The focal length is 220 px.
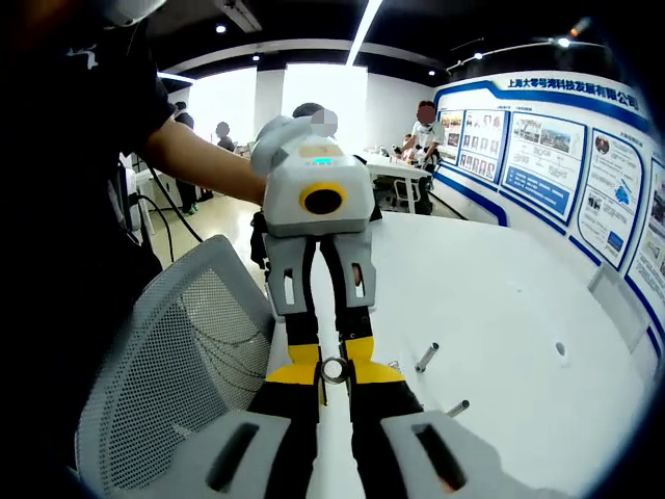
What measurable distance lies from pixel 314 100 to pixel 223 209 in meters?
2.760

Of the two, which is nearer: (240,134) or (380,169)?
(380,169)

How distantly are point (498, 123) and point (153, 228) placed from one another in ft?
16.399

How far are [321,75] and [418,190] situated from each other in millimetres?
3224

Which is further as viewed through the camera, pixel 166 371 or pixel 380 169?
pixel 380 169

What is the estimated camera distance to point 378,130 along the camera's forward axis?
12.728 feet

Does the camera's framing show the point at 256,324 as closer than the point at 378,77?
Yes

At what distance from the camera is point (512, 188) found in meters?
1.954

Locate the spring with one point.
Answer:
(334, 369)

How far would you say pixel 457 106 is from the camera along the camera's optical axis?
278.3 centimetres

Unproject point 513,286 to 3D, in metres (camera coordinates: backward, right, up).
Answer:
(-0.451, 0.484, -0.079)

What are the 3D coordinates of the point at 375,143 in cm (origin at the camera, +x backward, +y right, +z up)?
(-402.3, 80.1, 232.2)

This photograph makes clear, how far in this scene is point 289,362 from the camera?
27.4cm

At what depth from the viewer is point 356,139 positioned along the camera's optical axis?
3.967m

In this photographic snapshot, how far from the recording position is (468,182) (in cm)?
292.8

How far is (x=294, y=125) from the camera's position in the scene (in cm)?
12.7

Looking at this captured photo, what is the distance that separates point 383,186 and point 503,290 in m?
2.323

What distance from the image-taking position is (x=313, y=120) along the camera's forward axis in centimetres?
13.0
